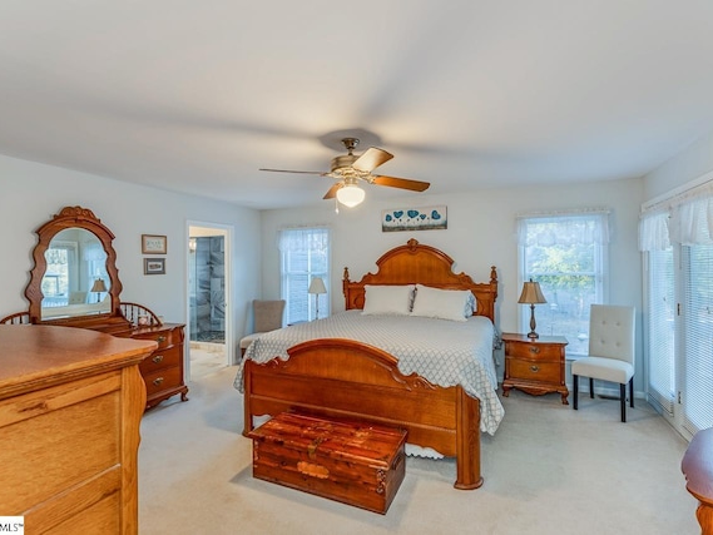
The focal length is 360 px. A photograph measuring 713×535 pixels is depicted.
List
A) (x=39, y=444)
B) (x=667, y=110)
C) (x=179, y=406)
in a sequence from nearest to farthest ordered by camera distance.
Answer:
(x=39, y=444) → (x=667, y=110) → (x=179, y=406)

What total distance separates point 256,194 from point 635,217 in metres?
4.42

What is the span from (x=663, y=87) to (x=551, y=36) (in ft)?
3.07

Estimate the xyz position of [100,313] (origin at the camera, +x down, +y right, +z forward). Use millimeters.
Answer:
(469, -2575, 3758)

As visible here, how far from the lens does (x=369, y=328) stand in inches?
135

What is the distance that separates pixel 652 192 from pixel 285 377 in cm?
399

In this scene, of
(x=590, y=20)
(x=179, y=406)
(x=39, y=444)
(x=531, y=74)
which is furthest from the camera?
(x=179, y=406)

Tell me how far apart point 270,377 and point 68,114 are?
229 centimetres

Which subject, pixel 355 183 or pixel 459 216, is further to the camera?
pixel 459 216

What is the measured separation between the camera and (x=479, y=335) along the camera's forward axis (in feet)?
10.7

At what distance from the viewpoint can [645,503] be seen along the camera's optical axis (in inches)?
85.8

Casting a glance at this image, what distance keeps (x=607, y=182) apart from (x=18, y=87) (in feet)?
16.4

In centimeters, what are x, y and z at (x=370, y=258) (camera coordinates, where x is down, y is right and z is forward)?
(-12, 20, 522)

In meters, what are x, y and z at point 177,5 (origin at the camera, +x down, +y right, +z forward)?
(-0.96, -0.65, 1.35)

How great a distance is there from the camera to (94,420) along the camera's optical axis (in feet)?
2.99

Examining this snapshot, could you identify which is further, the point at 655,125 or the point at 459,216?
the point at 459,216

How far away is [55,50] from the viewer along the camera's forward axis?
5.31 feet

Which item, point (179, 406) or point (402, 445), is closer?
point (402, 445)

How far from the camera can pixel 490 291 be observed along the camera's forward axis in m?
4.40

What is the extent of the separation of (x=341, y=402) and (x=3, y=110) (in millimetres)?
2870

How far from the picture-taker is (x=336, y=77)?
6.00ft

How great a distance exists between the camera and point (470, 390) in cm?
241

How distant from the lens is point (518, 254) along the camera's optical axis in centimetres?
438
